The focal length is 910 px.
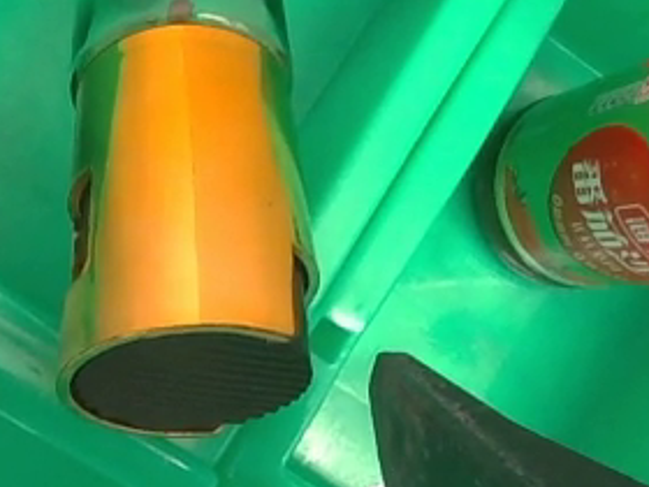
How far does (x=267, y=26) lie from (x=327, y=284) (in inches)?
1.91

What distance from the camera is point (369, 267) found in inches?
6.92

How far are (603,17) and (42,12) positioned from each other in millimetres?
150

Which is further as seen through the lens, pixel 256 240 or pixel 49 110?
pixel 49 110

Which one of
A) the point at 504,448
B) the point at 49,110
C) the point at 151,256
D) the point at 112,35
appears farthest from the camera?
the point at 49,110

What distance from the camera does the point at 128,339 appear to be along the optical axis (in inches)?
4.94

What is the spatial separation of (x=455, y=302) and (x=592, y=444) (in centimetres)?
5.6

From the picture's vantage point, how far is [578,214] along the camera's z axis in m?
0.218

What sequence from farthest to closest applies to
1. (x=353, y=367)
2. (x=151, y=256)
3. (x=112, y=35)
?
1. (x=353, y=367)
2. (x=112, y=35)
3. (x=151, y=256)

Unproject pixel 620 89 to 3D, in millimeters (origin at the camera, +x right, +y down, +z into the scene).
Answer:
(63, -33, 207)

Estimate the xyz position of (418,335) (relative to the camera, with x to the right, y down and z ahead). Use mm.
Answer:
(25, 26, 260)

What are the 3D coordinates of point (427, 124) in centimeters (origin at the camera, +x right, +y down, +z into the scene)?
(1.9, -2.3, 18.2)

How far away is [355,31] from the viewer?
25.7 centimetres

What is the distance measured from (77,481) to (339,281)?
0.061 metres

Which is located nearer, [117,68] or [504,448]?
[504,448]

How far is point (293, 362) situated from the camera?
0.442 feet

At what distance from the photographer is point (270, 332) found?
0.424ft

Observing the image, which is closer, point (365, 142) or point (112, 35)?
point (112, 35)

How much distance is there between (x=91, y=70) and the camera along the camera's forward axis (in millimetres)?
153

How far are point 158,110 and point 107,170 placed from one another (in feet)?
0.041

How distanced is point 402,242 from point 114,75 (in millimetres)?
64

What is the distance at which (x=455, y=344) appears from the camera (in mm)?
264

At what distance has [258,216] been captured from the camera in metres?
0.137
